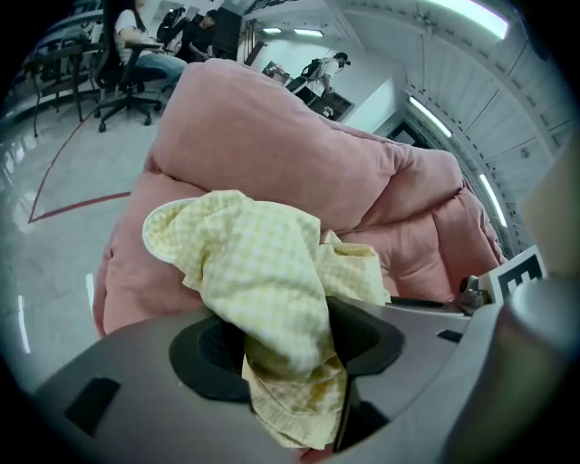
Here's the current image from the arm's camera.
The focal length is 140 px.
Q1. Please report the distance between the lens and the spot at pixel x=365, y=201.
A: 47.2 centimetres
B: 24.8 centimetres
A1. B

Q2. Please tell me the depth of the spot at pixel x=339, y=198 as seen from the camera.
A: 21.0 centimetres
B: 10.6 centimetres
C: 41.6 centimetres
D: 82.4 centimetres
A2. A

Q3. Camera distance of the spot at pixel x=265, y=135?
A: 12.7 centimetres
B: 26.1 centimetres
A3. A

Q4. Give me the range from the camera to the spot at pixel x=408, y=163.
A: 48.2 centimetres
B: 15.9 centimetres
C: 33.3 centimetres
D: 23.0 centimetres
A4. D

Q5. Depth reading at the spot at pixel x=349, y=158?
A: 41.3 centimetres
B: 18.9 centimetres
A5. B

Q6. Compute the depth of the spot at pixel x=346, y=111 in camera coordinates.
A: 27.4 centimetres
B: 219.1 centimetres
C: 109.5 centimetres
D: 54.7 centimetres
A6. B

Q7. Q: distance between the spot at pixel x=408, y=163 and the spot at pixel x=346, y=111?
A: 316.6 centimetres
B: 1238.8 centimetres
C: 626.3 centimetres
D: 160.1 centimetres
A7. A

